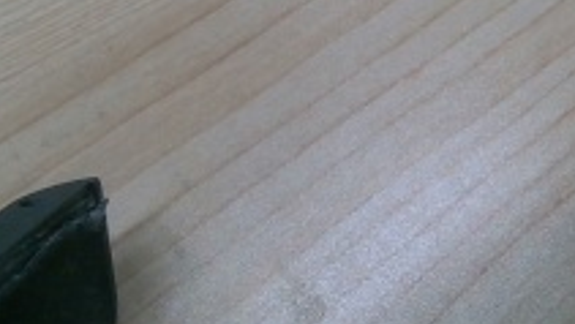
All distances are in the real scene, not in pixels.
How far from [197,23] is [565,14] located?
90 mm

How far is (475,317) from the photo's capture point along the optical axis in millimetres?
114

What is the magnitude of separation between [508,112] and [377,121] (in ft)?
0.099

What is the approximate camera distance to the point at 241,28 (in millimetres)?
143

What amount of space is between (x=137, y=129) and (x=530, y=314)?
91 millimetres

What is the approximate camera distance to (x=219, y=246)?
12.2 cm

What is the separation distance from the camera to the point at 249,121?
0.133 metres

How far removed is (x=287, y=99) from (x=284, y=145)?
0.012 m

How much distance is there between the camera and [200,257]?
12.1 cm

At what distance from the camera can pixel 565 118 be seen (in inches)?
5.14

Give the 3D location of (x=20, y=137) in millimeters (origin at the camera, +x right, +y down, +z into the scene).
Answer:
(-58, -5, 133)

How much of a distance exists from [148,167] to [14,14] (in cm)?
5.3

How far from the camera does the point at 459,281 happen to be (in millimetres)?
117

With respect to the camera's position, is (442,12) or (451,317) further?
(442,12)

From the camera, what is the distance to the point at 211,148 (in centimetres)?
13.1

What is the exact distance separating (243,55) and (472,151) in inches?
2.24

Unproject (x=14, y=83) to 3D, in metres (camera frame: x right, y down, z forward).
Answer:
(-0.061, -0.018, 0.139)

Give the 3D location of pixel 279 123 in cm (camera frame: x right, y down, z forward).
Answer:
(-0.1, -0.8, 13.2)

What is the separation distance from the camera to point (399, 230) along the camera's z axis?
122 millimetres
